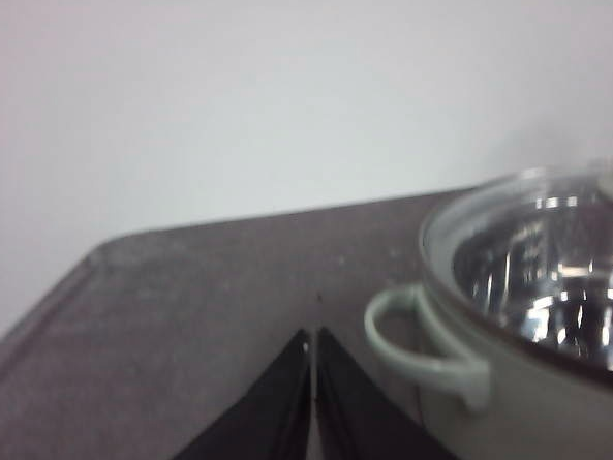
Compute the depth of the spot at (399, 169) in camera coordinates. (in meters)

about 0.751 meters

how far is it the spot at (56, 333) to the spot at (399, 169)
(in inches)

about 20.6 inches

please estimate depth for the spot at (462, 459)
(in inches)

about 9.3 inches

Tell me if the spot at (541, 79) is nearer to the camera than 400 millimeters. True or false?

false

